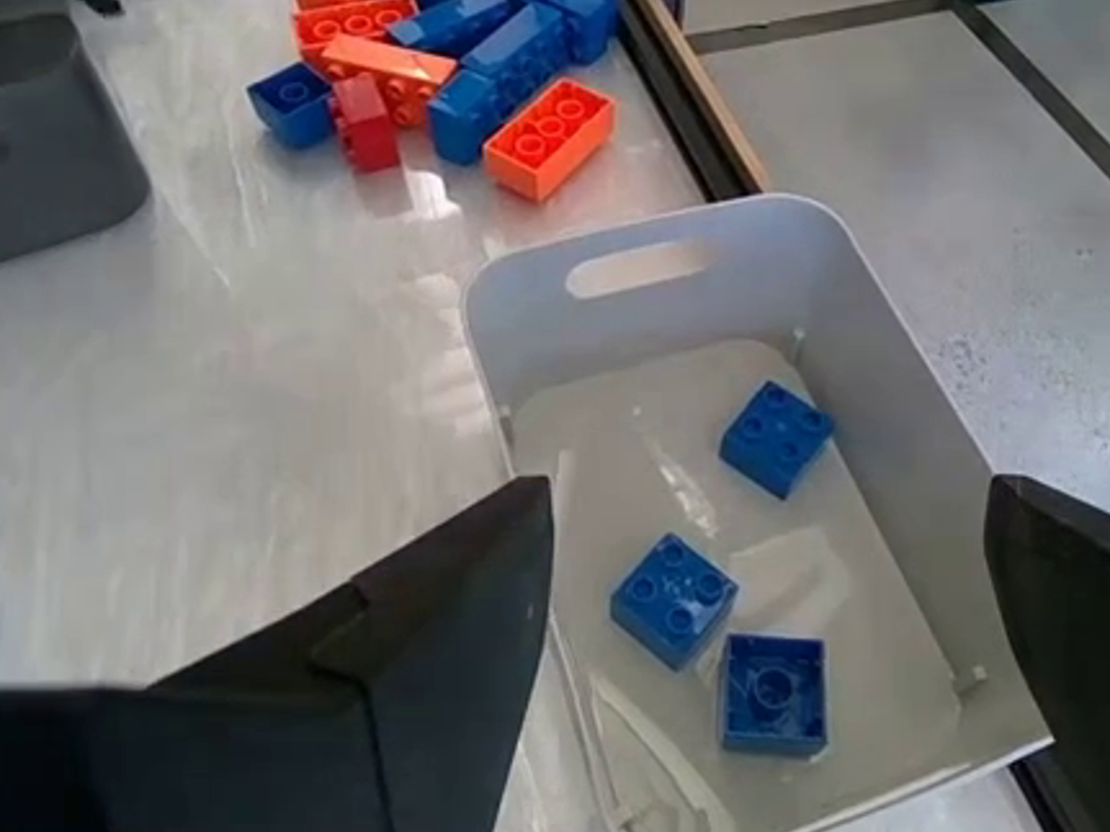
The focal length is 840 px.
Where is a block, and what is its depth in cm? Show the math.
Position in the image: (673, 598)
Edges: (639, 642), (707, 561)
Span in the image = √((707 − 639)² + (642 − 561)²) = 106 px
Real span ≈ 3.5 cm
Depth = focal length × real span / span in the image = 840 × 3.5 / 106 = 27.7 cm
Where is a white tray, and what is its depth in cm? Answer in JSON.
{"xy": [645, 318], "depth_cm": 32.8}
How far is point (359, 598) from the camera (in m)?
0.072
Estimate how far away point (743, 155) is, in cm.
41.3
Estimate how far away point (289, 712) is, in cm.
5.1
